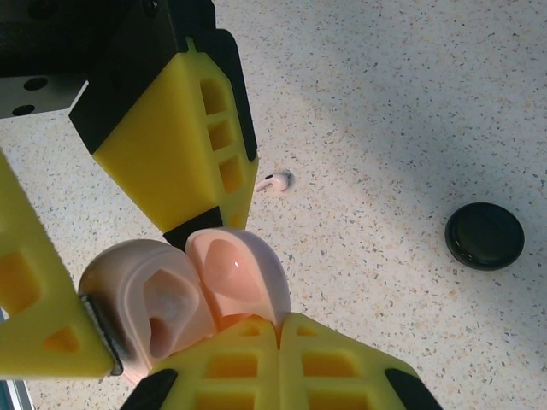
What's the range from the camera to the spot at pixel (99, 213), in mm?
~338 millimetres
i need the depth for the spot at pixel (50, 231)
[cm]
~34.5 centimetres
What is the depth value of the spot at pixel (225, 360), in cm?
~7.1 centimetres
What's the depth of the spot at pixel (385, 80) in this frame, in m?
~0.311 metres
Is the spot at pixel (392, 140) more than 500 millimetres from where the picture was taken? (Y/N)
N
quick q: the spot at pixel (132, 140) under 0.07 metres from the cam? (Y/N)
N
